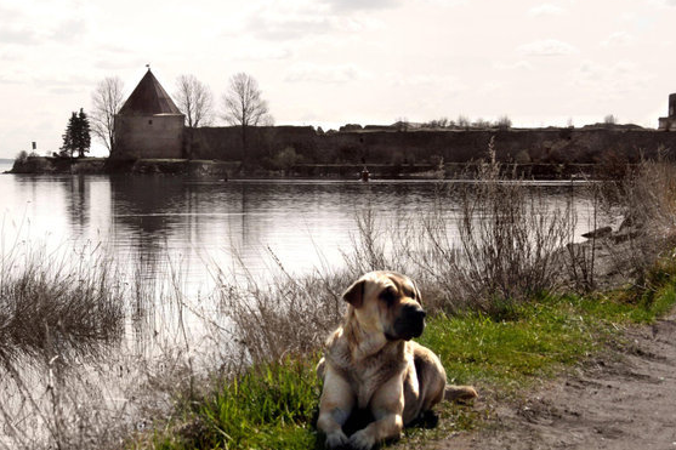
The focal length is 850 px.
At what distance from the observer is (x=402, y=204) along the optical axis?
34972 millimetres

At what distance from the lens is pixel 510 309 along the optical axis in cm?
890

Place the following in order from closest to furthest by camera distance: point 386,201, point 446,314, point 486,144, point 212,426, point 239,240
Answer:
point 212,426 < point 446,314 < point 239,240 < point 386,201 < point 486,144

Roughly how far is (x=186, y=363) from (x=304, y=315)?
1868 mm

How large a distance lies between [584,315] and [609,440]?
360 centimetres

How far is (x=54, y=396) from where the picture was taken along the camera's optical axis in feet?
15.6

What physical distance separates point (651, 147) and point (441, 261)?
58.4m

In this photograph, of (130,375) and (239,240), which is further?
(239,240)

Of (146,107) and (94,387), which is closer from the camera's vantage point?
(94,387)

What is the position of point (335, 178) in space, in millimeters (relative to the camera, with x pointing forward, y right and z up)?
(67324, -198, 3646)

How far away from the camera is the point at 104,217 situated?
30560 millimetres

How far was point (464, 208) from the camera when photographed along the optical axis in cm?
997

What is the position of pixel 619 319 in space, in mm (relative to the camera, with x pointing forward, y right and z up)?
(8739, 2869, -966)

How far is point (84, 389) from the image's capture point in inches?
277

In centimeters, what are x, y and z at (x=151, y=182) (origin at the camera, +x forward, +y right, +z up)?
(5994, -1323, 301)

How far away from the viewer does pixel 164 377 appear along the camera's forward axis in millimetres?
6394

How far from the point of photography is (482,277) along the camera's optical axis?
1005 centimetres

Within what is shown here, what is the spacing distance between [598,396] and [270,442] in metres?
2.65

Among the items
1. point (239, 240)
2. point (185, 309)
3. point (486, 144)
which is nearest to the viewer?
point (185, 309)

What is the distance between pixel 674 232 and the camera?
13.0 m

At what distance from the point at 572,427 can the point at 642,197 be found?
1073 centimetres

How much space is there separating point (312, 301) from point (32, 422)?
3967mm

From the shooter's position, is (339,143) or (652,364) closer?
(652,364)
